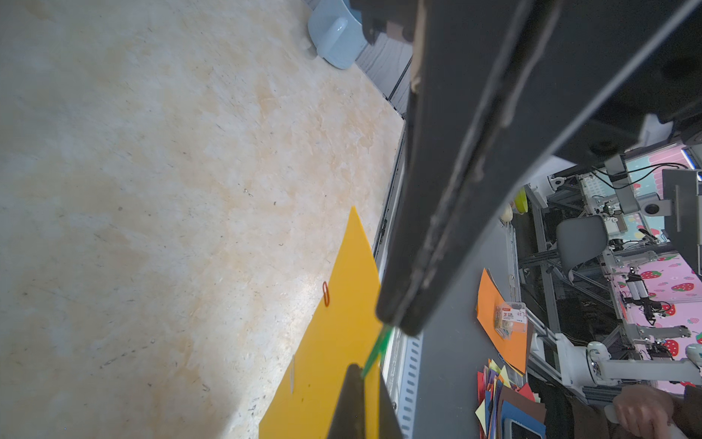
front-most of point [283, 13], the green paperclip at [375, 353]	green paperclip at [375, 353]
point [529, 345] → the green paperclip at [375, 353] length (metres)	0.77
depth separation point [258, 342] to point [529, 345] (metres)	0.37
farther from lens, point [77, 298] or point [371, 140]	point [371, 140]
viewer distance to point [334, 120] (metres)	0.45
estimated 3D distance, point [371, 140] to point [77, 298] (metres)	0.44
